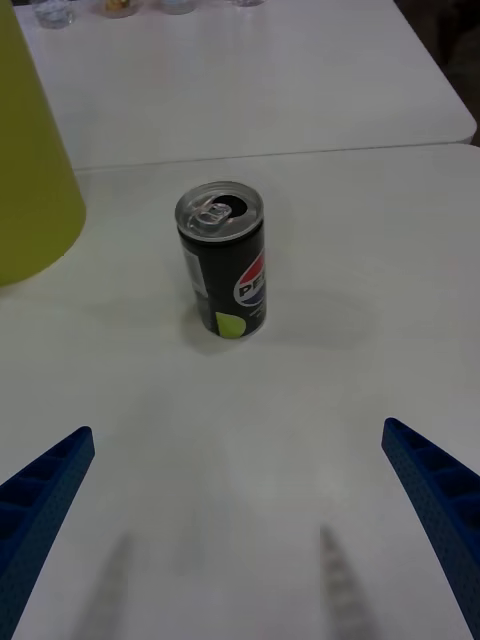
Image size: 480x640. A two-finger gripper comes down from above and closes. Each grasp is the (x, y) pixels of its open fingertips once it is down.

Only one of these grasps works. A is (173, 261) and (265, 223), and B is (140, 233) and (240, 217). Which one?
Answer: A

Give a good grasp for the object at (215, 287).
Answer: [[167, 254], [281, 238]]

